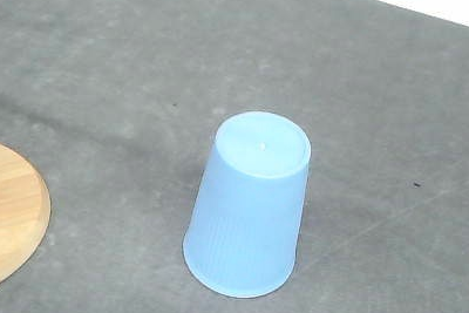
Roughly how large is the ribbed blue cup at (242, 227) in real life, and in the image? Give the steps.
True size ~ 12.7 cm
Edges: (232, 296), (260, 113)
Apparent size = sqrt((260 - 232)**2 + (296 - 113)**2) = 185 px
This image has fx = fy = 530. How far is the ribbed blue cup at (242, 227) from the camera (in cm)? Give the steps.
Distance from the camera = focal length * true size / apparent size = 530 * 12.7 / 185 = 36.4 cm
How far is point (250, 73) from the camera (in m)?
0.537
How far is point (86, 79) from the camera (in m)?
0.506
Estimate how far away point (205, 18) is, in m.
0.593
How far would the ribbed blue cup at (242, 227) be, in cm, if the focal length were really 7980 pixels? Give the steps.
Distance from the camera = focal length * true size / apparent size = 7980 * 12.7 / 185 = 547.8 cm
